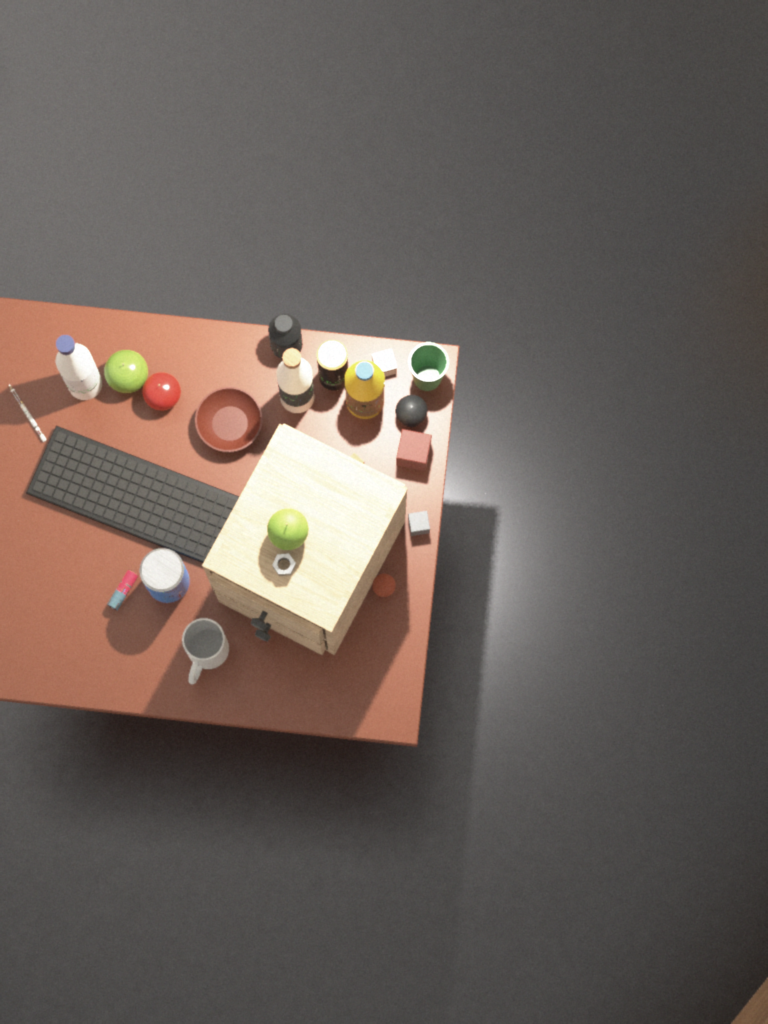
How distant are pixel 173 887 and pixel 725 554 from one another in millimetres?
1354

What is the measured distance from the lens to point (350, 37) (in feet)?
14.82

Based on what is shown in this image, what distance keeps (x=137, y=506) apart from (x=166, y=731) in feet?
2.85

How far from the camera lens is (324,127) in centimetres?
446.9

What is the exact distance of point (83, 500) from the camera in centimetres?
343.8

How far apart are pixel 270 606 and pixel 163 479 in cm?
38.8

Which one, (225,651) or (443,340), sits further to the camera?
(443,340)

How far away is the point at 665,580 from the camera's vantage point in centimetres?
424.2

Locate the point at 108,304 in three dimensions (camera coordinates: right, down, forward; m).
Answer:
(-0.604, -0.455, 4.374)

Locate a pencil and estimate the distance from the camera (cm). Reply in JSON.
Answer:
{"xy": [27, 414], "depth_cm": 348.3}

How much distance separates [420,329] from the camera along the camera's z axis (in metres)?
4.36

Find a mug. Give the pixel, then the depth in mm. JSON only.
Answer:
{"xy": [204, 646], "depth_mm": 3396}

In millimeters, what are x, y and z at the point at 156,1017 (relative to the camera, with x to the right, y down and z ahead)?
(-460, 1022, 4038)

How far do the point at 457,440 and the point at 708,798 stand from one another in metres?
0.92

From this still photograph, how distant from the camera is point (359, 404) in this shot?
11.172ft

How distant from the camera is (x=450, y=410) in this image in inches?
137.56

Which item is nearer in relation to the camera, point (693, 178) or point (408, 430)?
point (408, 430)

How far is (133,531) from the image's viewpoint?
3.43 meters

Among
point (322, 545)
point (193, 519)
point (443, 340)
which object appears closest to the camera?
point (322, 545)
